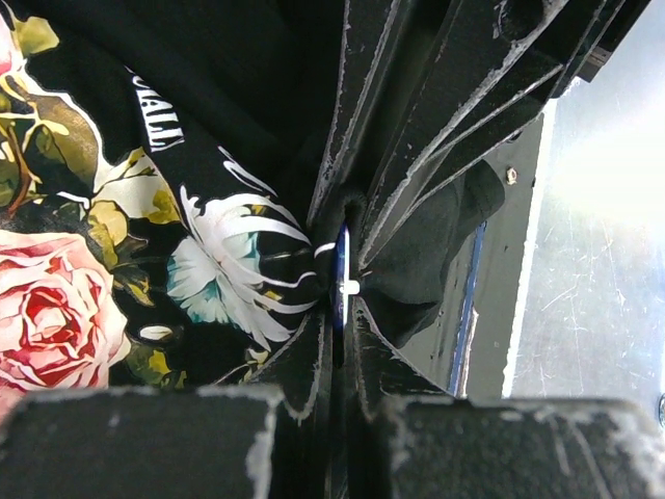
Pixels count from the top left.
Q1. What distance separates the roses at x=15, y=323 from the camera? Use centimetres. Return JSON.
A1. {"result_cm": 13.3}

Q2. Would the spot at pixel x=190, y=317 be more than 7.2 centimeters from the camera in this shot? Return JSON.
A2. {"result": true}

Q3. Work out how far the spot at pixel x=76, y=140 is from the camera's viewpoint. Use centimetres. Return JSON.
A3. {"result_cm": 13.6}

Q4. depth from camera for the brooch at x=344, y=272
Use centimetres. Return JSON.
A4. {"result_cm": 12.0}

